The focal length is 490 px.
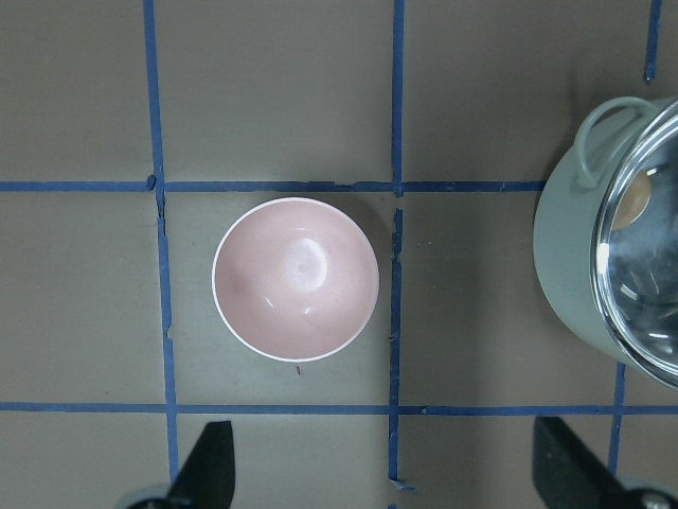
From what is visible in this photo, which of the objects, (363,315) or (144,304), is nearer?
(363,315)

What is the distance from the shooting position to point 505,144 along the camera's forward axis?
1.588 ft

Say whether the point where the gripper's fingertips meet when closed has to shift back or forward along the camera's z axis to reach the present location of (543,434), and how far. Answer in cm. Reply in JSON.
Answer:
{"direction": "back", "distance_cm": 2.3}

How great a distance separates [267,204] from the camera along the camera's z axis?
42.1 cm

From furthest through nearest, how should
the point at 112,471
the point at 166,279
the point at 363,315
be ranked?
the point at 112,471
the point at 166,279
the point at 363,315

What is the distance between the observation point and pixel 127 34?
471mm

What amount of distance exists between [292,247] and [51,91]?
0.281m

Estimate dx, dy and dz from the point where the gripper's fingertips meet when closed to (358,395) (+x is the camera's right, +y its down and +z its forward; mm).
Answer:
(5, 91, 366)

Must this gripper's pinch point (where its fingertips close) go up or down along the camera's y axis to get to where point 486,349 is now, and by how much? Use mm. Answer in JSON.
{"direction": "down", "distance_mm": 40}

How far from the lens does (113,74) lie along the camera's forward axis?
18.78 inches

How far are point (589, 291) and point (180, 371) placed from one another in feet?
1.320

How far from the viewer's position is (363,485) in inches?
21.32

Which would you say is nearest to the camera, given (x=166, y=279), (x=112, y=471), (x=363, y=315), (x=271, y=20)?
(x=363, y=315)

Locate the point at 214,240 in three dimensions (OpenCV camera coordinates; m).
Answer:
(-0.130, -0.017, 0.502)

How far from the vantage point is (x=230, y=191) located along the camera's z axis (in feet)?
1.622

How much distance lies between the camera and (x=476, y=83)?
0.476 metres

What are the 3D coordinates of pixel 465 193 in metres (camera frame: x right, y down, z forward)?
(0.124, -0.063, 0.492)

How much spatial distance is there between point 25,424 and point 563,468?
58.8cm

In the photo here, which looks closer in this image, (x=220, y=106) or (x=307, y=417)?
(x=220, y=106)

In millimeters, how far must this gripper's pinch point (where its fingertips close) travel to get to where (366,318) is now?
275

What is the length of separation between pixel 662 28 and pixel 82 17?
21.87 inches

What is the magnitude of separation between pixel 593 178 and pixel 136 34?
430mm

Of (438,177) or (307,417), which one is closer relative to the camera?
(438,177)

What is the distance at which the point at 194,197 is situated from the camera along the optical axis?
19.52 inches

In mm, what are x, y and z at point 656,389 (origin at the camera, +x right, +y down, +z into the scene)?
(335, 142, 521)

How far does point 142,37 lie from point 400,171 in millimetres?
281

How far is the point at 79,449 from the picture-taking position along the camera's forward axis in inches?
21.21
